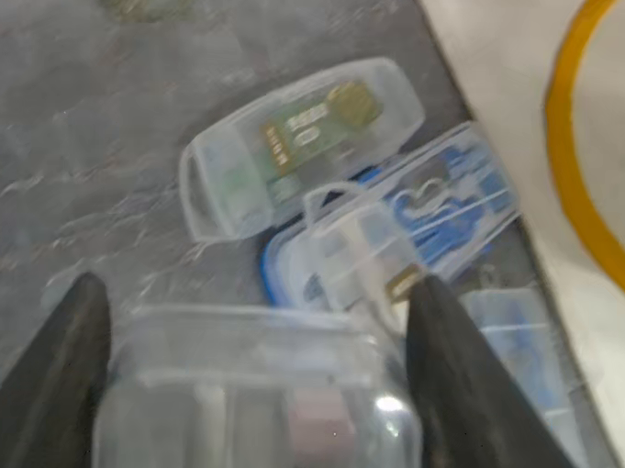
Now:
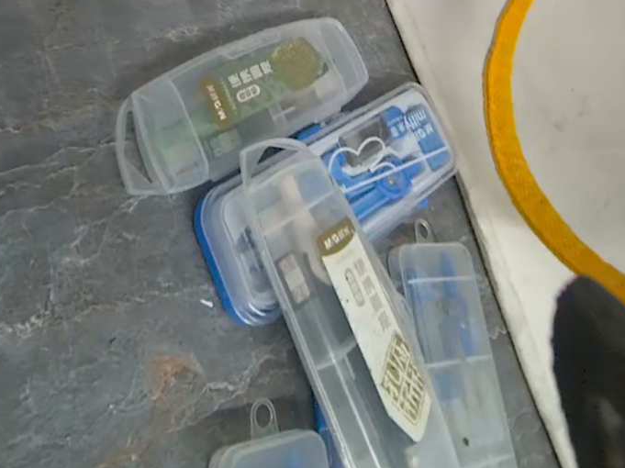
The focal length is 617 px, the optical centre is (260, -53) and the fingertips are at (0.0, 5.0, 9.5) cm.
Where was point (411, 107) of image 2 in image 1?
[469, 147]
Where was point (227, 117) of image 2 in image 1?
[287, 160]
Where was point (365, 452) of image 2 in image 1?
out of view
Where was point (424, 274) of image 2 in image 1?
[495, 323]
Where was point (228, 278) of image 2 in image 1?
[296, 327]
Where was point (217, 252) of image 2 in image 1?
[283, 300]
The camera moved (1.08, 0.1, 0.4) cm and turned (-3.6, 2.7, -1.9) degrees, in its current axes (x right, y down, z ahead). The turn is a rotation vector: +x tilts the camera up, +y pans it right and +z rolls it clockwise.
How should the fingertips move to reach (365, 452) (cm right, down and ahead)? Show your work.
Same point in image 1: out of view, so can't triangulate
Estimated depth ≈ 21.4 cm
Right of the camera ≈ 3.7 cm
Down from the camera ≈ 16.4 cm
From the fingertips = (right, down, depth) - fingertips = (3.7, 16.4, 21.4) - (0.0, 5.0, 9.5) = (3.7, 11.4, 11.9) cm
Between the fingers? no
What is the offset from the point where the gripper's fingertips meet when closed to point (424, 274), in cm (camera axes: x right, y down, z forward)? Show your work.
Same point in image 1: (495, 323)
Lens distortion: small, but non-square pixels can throw off triangulation
Estimated depth ≈ 28.4 cm
Right of the camera ≈ 7.5 cm
Down from the camera ≈ 14.1 cm
From the fingertips = (right, down, depth) - fingertips = (7.5, 14.1, 28.4) - (0.0, 5.0, 9.5) = (7.5, 9.1, 18.9) cm
Between the fingers? no
